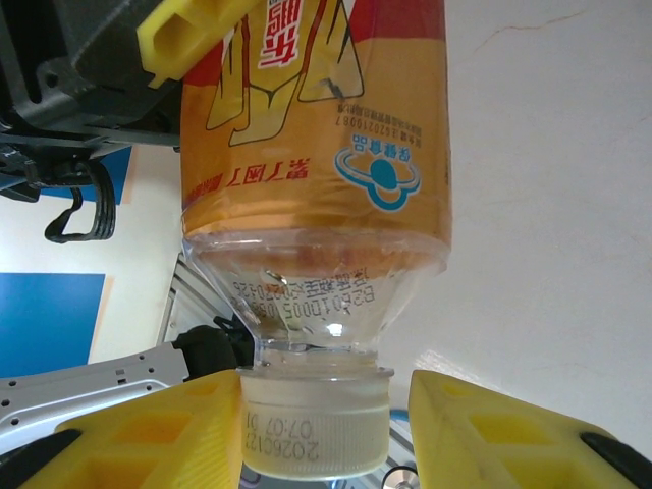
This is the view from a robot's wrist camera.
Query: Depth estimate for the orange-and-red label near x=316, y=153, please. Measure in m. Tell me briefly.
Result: From the viewpoint of this photo, the orange-and-red label near x=316, y=153 is 0.071 m away.
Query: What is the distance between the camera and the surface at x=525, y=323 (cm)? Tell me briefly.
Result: The surface at x=525, y=323 has a depth from the camera of 34.8 cm.
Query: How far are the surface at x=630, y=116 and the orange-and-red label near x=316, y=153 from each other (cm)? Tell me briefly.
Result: Between the surface at x=630, y=116 and the orange-and-red label near x=316, y=153, the distance is 34.6 cm.
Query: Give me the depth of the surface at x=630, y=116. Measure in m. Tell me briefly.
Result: The estimated depth of the surface at x=630, y=116 from the camera is 0.308 m.
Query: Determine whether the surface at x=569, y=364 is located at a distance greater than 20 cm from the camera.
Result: yep
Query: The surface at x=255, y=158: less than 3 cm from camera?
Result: nope
